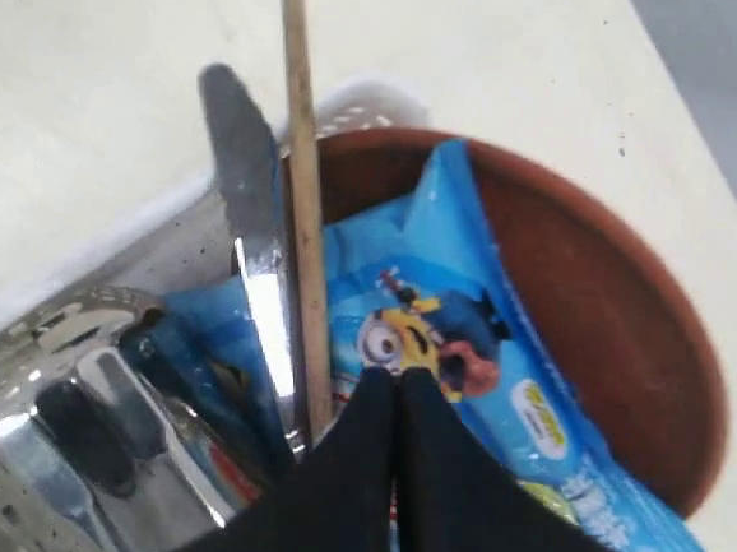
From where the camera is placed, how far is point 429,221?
0.131 meters

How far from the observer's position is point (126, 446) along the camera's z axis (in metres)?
0.150

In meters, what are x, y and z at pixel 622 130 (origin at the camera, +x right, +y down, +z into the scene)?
(0.133, -0.076, 0.326)

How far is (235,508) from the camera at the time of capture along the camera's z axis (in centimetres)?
15.9

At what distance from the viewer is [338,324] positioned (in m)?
0.157

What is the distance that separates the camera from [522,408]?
14.1 centimetres

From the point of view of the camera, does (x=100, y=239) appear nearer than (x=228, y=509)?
No

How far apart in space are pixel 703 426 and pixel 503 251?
61 millimetres

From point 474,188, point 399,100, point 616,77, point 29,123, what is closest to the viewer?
point 474,188

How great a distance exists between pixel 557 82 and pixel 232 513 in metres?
0.246

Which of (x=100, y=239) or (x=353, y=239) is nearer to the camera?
(x=353, y=239)

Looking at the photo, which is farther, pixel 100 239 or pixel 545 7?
pixel 545 7

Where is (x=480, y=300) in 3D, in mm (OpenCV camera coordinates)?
(24, 5, 134)

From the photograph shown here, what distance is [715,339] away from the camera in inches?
14.37

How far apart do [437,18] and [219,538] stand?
0.252 m

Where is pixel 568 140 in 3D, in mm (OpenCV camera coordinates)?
(98, -67, 308)

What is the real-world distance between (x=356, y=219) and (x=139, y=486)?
81 millimetres

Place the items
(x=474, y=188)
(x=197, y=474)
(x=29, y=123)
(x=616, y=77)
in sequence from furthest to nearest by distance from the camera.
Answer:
1. (x=616, y=77)
2. (x=29, y=123)
3. (x=197, y=474)
4. (x=474, y=188)

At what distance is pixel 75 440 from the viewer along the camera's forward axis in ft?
0.477

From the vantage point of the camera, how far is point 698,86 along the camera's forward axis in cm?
71.1

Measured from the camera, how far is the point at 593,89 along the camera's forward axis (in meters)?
0.316

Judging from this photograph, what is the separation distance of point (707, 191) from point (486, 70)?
0.167 m

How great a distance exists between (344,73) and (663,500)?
18.3 centimetres
